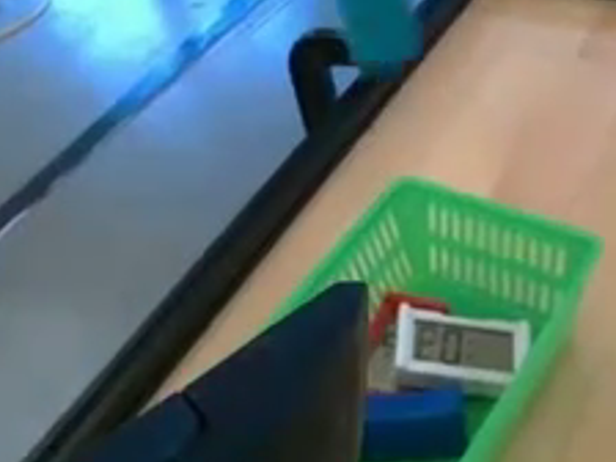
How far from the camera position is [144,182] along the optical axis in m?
2.054

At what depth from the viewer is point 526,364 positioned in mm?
361

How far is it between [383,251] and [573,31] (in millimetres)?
271

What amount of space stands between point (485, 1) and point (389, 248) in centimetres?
30.3

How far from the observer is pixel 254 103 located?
7.230 ft

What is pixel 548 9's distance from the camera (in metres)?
0.640

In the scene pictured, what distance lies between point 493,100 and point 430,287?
170 mm

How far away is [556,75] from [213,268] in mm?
265

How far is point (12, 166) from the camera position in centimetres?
220.5

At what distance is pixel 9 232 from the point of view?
202.6cm

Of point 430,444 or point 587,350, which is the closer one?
point 430,444

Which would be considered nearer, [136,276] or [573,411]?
[573,411]

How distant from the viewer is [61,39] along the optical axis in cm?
262.8

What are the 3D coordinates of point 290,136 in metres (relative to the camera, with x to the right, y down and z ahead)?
(-0.034, -0.221, 2.076)

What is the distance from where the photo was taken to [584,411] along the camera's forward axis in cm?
39.5

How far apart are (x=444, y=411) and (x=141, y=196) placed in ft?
5.598

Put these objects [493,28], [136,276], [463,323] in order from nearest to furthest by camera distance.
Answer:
1. [463,323]
2. [493,28]
3. [136,276]

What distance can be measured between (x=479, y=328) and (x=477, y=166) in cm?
14.6

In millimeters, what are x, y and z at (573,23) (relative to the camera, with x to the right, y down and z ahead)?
(193, -151, 621)

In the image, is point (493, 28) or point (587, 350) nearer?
point (587, 350)

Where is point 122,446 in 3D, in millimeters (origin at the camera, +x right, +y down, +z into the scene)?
(-13, 16, 69)

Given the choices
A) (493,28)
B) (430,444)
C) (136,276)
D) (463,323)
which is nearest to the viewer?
(430,444)

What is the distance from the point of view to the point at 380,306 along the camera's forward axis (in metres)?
0.447
